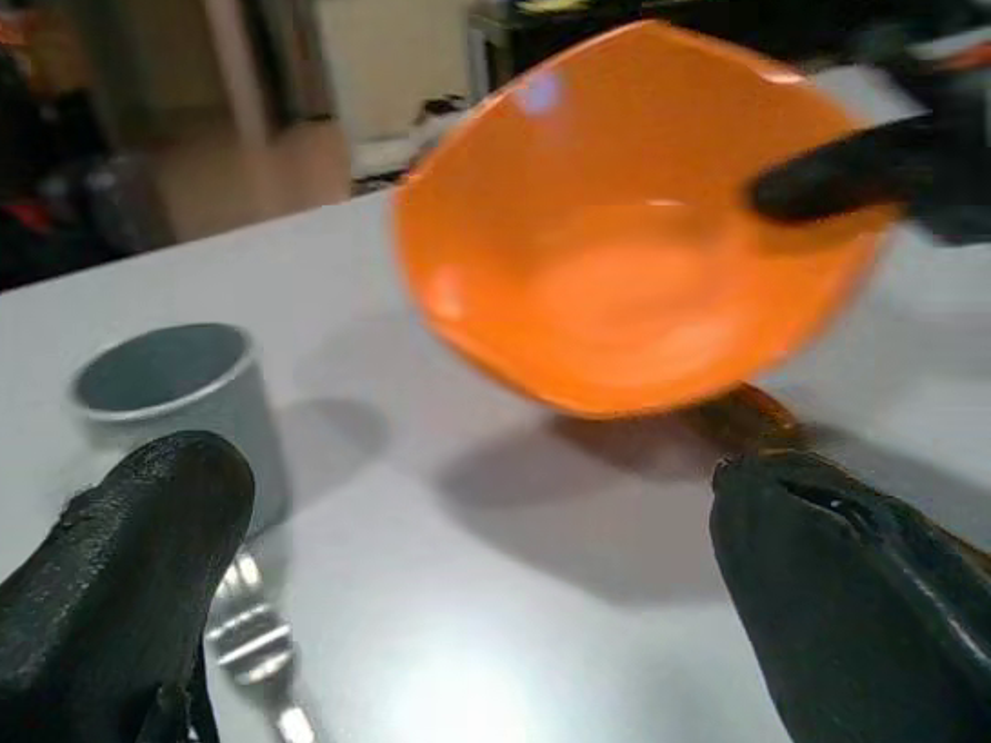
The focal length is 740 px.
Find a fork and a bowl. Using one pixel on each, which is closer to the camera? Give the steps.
Fork: at (273, 709), depth ≈ 25.5 cm
Bowl: at (637, 246), depth ≈ 35.0 cm
Compare the depths: 25.5 < 35.0
Closer: fork
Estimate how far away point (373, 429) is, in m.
0.387
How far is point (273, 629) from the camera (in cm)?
28.1
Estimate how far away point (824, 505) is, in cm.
7.6
